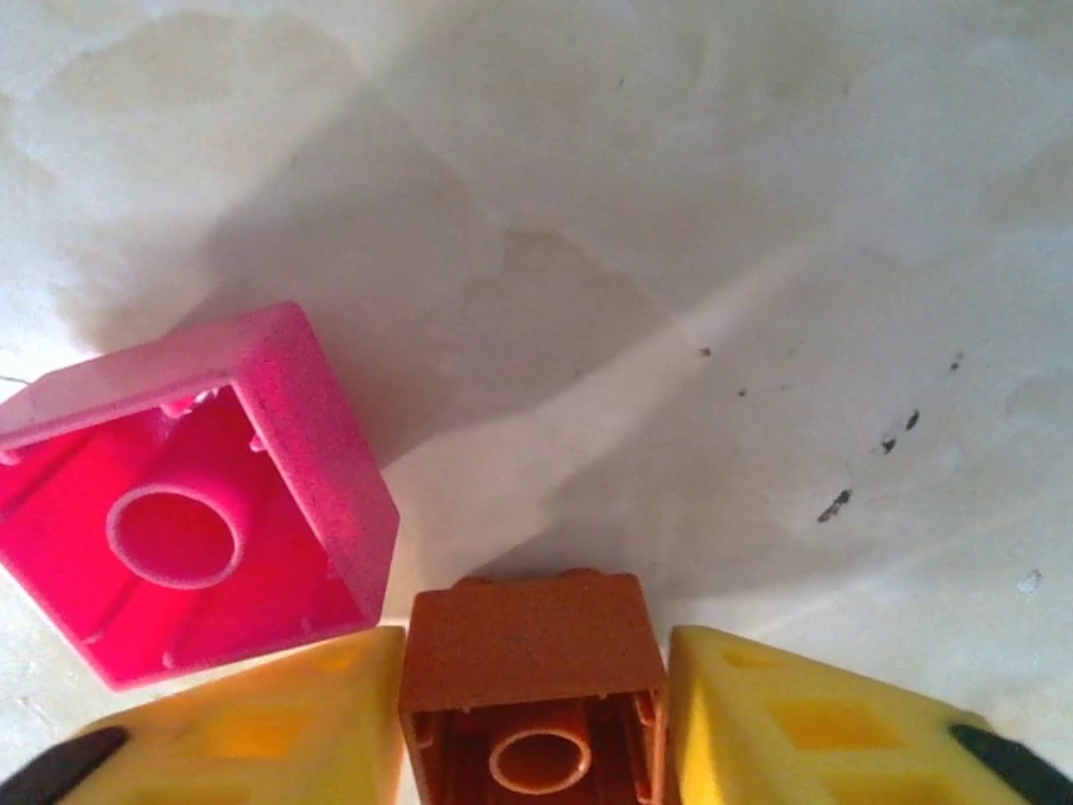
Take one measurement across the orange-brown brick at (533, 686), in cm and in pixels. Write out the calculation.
Actual span ≈ 3.2 cm
Endpoints: (401, 686), (664, 686)
Span in pixels = 664 - 401 = 263 px
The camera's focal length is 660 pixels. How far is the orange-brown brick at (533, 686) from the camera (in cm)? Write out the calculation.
Depth = focal length * actual span / span in pixels = 660 * 3.2 / 263 = 8.0 cm
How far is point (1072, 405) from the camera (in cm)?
9.0
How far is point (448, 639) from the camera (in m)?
0.09
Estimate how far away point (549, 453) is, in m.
0.09
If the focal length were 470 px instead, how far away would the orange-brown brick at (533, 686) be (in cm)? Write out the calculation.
Depth = focal length * actual span / span in pixels = 470 * 3.2 / 263 = 5.7 cm
